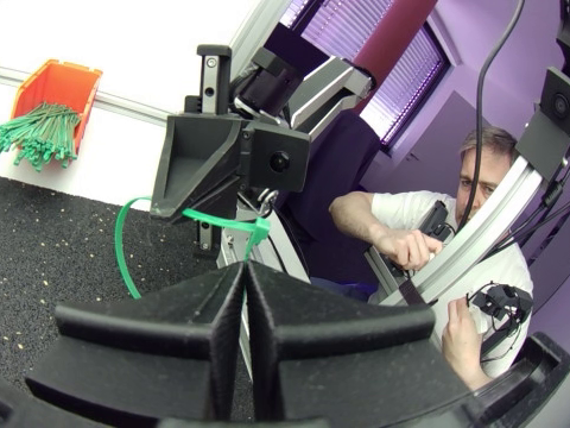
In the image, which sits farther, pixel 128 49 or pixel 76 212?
pixel 128 49

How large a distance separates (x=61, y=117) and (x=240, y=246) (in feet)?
1.446

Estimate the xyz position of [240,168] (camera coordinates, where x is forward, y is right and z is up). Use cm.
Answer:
(19.2, -3.2, 3.3)

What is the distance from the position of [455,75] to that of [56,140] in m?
4.570

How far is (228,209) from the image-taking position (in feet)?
0.580

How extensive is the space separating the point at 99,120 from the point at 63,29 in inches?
11.08

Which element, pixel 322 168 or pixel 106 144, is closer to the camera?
pixel 106 144

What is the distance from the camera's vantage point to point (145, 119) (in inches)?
24.64

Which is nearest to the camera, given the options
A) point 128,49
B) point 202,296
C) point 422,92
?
point 202,296

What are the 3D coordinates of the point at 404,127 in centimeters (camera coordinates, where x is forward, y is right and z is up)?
(366.7, 185.7, 125.2)

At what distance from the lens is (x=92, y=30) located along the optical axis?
415 millimetres

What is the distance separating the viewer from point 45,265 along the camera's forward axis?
0.755 ft

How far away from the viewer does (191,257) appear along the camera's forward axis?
0.408 metres

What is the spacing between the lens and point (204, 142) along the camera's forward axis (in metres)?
0.160

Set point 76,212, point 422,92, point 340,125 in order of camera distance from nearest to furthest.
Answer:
point 76,212
point 340,125
point 422,92

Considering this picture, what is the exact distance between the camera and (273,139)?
7.80 inches

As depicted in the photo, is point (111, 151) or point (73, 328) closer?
point (73, 328)

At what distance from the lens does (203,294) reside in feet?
0.197

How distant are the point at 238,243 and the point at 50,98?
542mm

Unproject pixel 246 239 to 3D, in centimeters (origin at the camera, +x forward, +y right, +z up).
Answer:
(47.7, -6.8, -4.6)

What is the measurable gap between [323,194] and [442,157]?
2899mm

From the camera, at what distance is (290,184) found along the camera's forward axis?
21.1cm

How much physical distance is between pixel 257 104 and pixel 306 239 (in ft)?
3.314
